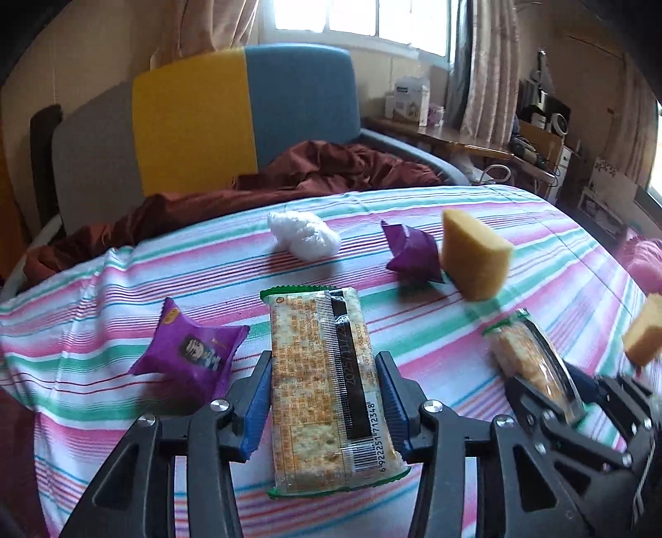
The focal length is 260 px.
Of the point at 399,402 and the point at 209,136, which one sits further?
the point at 209,136

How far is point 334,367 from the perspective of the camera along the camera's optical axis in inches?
4.21

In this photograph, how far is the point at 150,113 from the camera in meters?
0.490

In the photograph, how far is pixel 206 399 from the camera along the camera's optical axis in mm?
118

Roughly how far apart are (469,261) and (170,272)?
0.872 ft

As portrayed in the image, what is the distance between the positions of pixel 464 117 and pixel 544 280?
139.1 cm

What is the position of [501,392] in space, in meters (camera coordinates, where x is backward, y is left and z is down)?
(-0.130, -0.118, 0.069)

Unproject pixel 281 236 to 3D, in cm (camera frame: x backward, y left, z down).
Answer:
(-21.6, 3.8, -4.6)

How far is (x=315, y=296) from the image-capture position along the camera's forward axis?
0.131m

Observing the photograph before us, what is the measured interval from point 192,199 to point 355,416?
1.062ft

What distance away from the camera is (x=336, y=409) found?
0.095 meters

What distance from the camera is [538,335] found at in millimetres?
133

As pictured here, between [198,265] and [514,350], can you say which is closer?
[514,350]

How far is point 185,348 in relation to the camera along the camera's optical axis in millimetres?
120

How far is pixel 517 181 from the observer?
1.258 metres

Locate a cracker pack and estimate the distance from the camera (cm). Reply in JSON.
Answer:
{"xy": [327, 393], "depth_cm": 10.0}

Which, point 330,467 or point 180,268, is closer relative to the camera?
point 330,467

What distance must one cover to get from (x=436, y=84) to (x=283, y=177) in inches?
52.89
